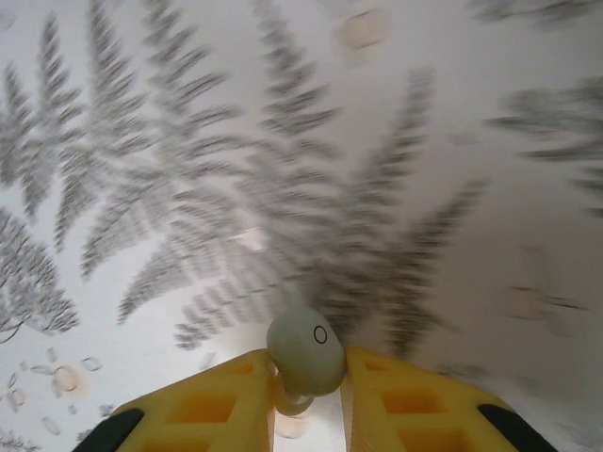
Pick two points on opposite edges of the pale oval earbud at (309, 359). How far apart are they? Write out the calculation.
Physical size ~ 1.6 cm
Edges: (275, 364), (344, 354)
Size in the image = sqrt((344 - 275)**2 + (364 - 354)**2) = 70 px
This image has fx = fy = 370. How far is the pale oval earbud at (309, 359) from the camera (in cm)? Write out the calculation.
Distance from the camera = focal length * physical size / size in the image = 370 * 1.6 / 70 = 8.5 cm
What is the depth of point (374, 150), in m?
0.088
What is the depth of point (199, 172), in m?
0.100
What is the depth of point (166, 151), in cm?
10.2
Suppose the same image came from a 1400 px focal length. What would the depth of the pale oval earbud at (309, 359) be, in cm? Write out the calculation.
Distance from the camera = focal length * physical size / size in the image = 1400 * 1.6 / 70 = 32.0 cm
